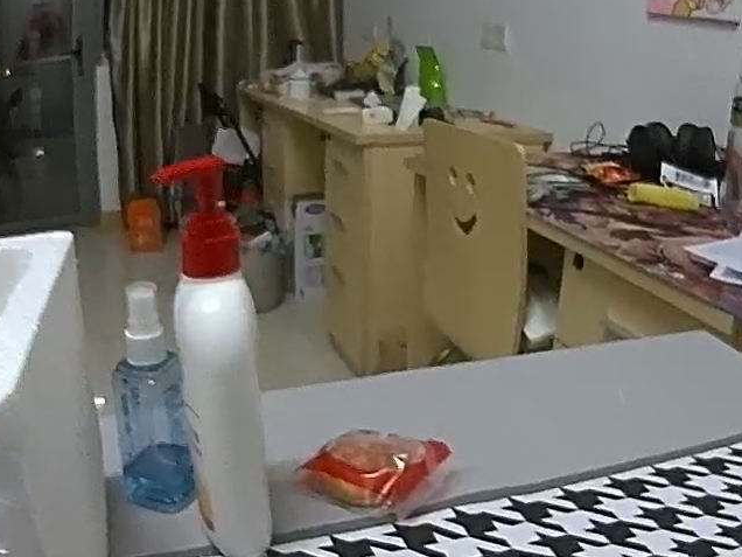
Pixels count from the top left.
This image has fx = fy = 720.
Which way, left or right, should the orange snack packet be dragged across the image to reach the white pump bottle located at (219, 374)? left
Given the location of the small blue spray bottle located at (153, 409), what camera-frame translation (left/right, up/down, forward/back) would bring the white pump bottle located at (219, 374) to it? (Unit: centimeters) 5.8 left, then 1.8 down, then 5.5 forward
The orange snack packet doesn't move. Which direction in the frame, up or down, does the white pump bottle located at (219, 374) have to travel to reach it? down
